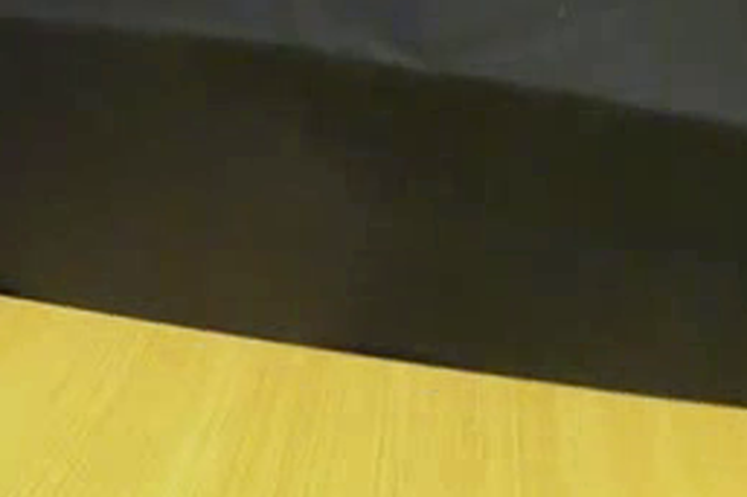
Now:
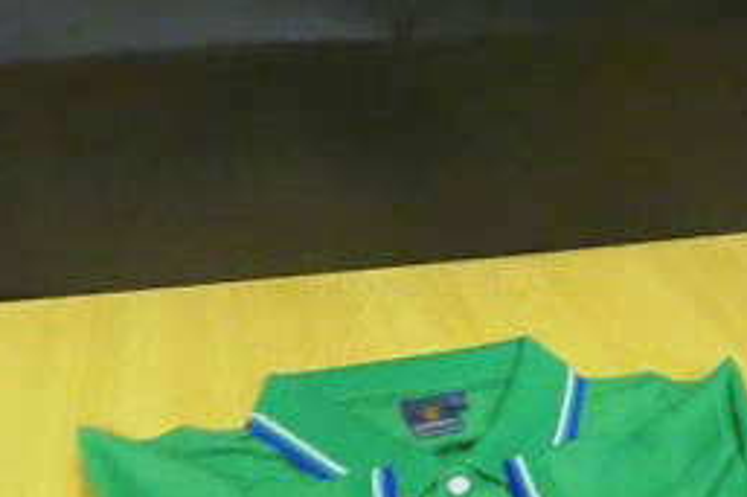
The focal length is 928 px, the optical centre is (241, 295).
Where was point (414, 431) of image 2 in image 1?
out of view
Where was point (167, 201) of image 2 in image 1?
[646, 292]
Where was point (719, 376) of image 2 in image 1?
out of view
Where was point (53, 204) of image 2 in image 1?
[519, 265]
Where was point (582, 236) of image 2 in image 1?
out of view
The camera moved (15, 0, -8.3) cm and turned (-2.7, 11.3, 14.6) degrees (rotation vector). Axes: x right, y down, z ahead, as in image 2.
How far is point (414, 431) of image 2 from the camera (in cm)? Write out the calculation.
Match in image 1: out of view, so can't triangulate
Depth by eye ≈ 44.2 cm
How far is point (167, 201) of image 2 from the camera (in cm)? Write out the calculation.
Match in image 1: (646, 292)
Lens distortion: too large to triangulate
Depth by eye ≈ 54.8 cm
